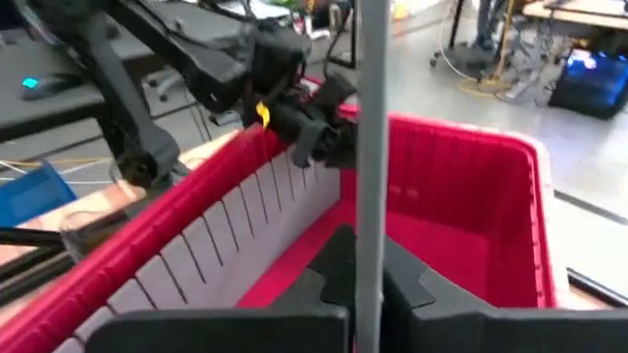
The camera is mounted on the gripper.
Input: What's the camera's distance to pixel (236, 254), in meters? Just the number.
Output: 0.477
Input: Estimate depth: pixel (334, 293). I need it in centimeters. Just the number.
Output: 6.3
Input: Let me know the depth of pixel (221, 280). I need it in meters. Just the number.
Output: 0.461
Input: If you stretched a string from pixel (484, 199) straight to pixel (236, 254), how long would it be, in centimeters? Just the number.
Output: 40.4
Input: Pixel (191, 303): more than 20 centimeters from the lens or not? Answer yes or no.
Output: Yes.
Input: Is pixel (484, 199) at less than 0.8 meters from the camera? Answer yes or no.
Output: Yes.
